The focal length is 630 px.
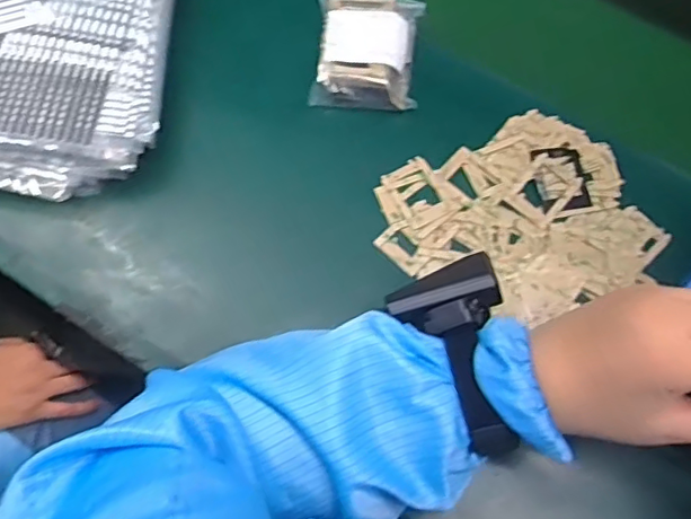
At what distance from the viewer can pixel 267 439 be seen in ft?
1.16

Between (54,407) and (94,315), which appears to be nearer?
(94,315)

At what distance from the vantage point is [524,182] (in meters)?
0.50

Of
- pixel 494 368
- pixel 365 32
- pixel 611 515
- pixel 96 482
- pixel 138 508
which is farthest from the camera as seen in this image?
pixel 365 32

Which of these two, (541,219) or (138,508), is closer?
(138,508)

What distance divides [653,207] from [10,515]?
1.625 feet

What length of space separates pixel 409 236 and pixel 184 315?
17.8cm

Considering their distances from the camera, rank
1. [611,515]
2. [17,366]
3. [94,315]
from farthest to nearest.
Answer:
[17,366], [94,315], [611,515]

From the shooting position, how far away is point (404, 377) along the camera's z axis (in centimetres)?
35.3

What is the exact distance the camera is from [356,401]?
0.35 metres

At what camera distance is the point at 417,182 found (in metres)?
0.50

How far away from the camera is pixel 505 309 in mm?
456

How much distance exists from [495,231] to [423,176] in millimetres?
71

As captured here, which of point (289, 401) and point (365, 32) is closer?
point (289, 401)

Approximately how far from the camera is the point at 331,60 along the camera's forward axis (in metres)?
0.51

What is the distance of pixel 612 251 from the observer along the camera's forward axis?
1.570ft

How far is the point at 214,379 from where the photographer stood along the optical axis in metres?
0.37

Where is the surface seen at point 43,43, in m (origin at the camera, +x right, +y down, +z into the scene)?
(-0.224, -0.160, 0.468)

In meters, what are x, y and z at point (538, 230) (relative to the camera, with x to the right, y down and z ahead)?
(0.147, -0.022, 0.483)

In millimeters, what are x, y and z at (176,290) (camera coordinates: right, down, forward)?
(-126, 23, 471)

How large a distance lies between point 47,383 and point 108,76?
1.066ft

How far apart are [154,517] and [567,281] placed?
330mm

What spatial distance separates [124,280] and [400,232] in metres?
0.21
